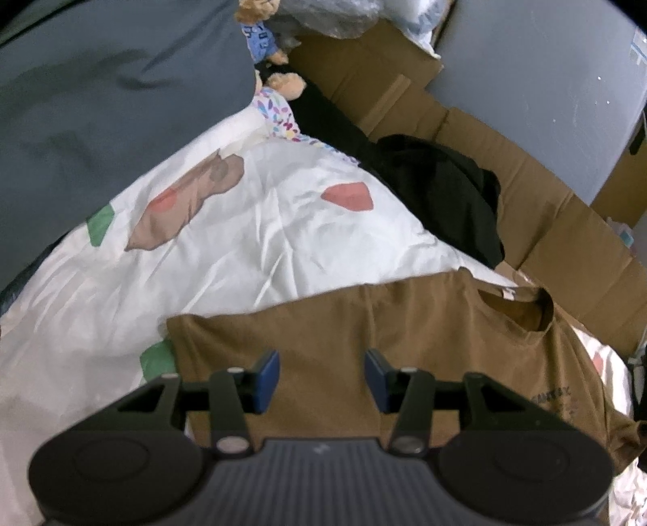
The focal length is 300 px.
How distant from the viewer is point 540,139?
42.3 cm

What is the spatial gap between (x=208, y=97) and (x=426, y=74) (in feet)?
1.334

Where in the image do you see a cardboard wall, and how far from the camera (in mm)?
(526,194), 474 mm

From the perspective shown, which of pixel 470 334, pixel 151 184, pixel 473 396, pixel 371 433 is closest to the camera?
pixel 473 396

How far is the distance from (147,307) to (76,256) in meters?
0.115

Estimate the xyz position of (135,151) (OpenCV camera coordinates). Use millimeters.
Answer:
(-196, -140, 251)

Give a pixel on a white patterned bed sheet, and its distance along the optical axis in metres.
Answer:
(251, 243), 0.311 metres

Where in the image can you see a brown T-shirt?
(404, 348)

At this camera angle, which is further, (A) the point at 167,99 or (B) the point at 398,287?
(B) the point at 398,287

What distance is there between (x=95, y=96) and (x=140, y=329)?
224 mm

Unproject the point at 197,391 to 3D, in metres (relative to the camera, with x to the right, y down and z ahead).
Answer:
(-0.040, 0.035, 0.087)

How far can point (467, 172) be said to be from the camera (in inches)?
17.91

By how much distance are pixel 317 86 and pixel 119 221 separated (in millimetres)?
488

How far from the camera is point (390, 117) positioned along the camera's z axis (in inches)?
20.80

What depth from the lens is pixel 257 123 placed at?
15.04 inches

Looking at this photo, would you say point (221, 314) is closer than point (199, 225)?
Yes

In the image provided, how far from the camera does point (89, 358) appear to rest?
0.196m

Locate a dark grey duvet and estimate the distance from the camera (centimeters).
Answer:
[101, 101], 18.1 centimeters

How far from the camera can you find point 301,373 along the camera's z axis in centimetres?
24.3

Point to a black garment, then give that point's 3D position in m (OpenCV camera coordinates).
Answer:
(445, 198), at (0.201, -0.138, 0.441)

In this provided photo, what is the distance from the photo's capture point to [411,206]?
46.6 cm

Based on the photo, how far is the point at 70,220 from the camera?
228 millimetres
